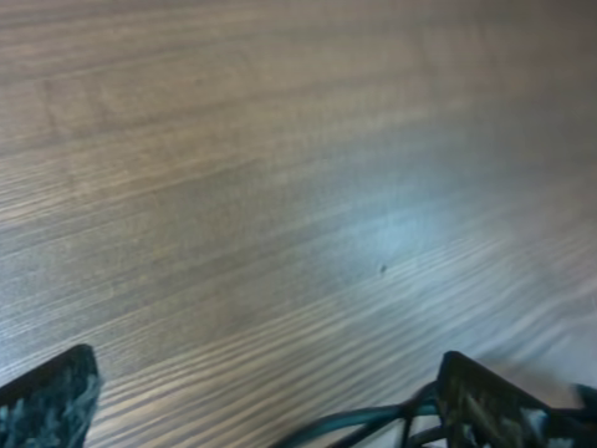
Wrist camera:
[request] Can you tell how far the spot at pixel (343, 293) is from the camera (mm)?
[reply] 340 millimeters
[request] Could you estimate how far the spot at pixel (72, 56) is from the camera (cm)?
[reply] 29.8 centimeters
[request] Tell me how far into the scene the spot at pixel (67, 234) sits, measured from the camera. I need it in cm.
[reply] 26.8 centimeters
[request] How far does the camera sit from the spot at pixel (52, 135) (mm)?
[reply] 279 millimeters
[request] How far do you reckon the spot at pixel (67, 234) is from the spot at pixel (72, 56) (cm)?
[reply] 14.0 centimeters
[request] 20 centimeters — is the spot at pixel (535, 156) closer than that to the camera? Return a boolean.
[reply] false
